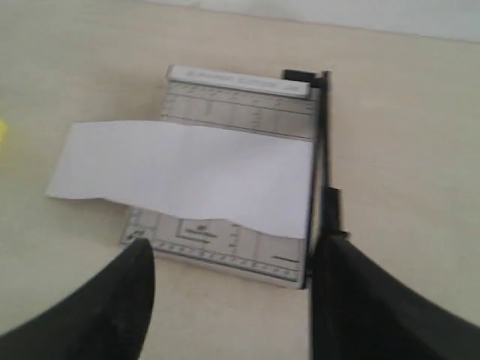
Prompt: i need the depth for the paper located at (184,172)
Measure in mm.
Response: 394 mm

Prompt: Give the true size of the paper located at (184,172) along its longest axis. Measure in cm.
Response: 29.1 cm

